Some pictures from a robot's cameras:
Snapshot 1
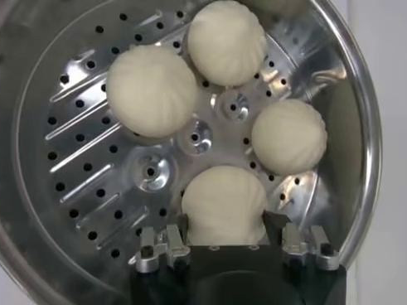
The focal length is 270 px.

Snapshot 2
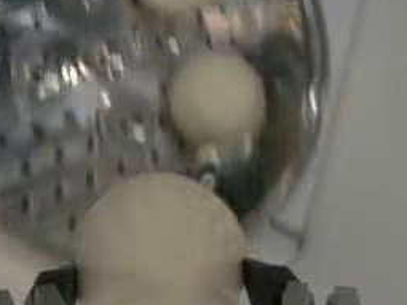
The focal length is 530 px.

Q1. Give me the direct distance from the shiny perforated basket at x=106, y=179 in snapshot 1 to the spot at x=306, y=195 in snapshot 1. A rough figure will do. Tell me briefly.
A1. I get 20 cm.

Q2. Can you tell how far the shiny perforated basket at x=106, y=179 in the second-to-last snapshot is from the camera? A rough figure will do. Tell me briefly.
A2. Estimated at 24 cm.

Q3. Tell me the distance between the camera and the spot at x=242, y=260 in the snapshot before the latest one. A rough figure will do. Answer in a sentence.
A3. The spot at x=242, y=260 in the snapshot before the latest one sits about 15 cm away.

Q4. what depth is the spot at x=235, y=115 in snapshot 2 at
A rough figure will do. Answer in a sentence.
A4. The camera is 39 cm from the spot at x=235, y=115 in snapshot 2.

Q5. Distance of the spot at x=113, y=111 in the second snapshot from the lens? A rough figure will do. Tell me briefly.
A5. Close to 39 cm.

